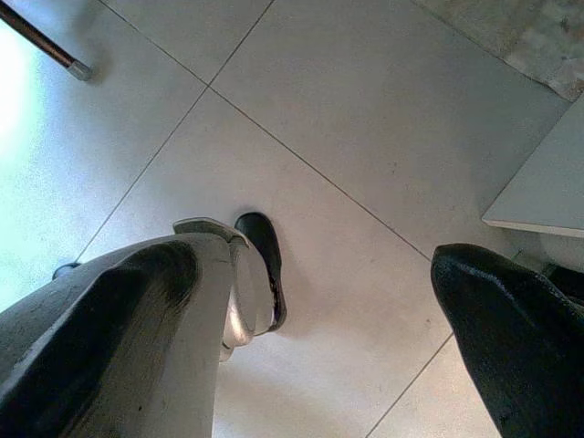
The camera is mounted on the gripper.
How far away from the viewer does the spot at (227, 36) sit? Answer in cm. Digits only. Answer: 60.4
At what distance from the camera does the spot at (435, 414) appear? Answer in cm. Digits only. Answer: 63.6
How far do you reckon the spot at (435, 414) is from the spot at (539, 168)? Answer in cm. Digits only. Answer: 44.4
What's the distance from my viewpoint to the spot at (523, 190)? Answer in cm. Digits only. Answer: 56.3
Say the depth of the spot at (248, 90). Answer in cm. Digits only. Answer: 60.8
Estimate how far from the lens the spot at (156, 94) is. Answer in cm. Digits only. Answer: 61.2
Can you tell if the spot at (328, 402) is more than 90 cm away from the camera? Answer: No.
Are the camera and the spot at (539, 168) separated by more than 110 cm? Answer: No.
